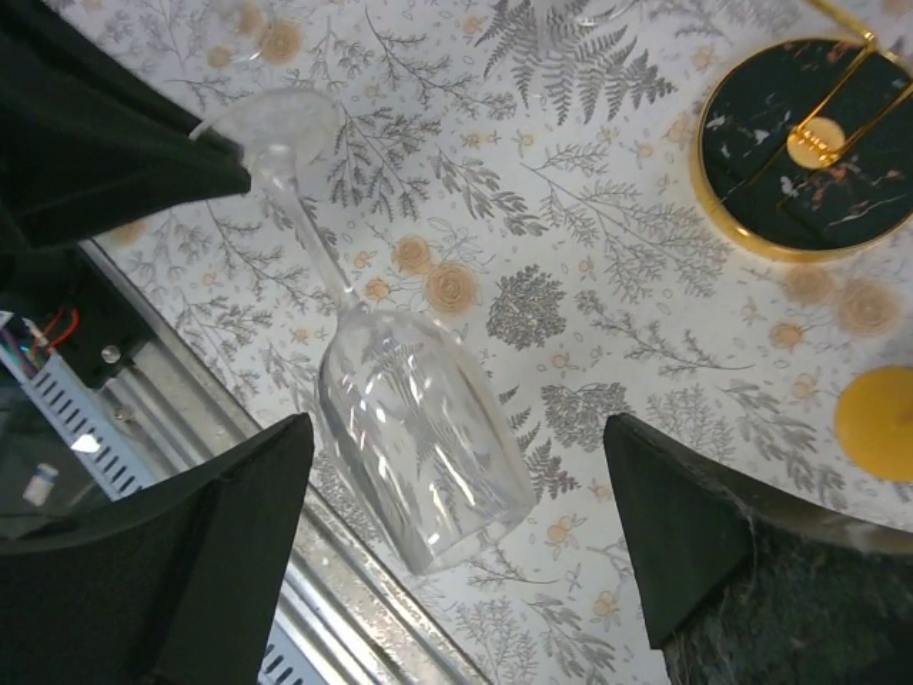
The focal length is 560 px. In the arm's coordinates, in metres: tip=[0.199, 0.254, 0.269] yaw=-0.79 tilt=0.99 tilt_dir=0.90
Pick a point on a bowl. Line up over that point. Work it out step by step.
Bowl: pixel (421, 443)
Spot straight below the gripper: (484, 416)
Gap right in the image ≈ -0.020 m
Gap up in the image ≈ -0.009 m
Image right, in the arm's axes = (cos(yaw), sin(yaw)) = (cos(-0.79), sin(-0.79)) = (0.704, -0.710)
Image up, in the arm's axes = (-sin(yaw), cos(yaw)) = (0.710, 0.704)
Move = gap right × image right + gap up × image up = -0.020 × (0.704, -0.710) + (-0.009) × (0.710, 0.704) = (-0.020, 0.008) m
New position = tip + move = (0.199, 0.254) + (-0.020, 0.008) = (0.179, 0.262) m
Length of the move = √((-0.020)² + 0.008²) = 0.022 m
Lined up before moving (within 0.02 m)? 0.022 ≥ 0.02, so no
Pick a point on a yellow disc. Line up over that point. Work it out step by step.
Yellow disc: pixel (878, 421)
Spot straight below the gripper: (484, 416)
Gap right in the image ≈ 0.234 m
Gap up in the image ≈ -0.005 m
Image right, in the arm's axes = (cos(yaw), sin(yaw)) = (cos(-0.79), sin(-0.79)) = (0.704, -0.710)
Image up, in the arm's axes = (-sin(yaw), cos(yaw)) = (0.710, 0.704)
Move = gap right × image right + gap up × image up = 0.234 × (0.704, -0.710) + (-0.005) × (0.710, 0.704) = (0.161, -0.170) m
New position = tip + move = (0.199, 0.254) + (0.161, -0.170) = (0.360, 0.084) m
Length of the move = √(0.161² + (-0.170)²) = 0.234 m
Lined up before moving (within 0.02 m)? 0.234 ≥ 0.02, so no
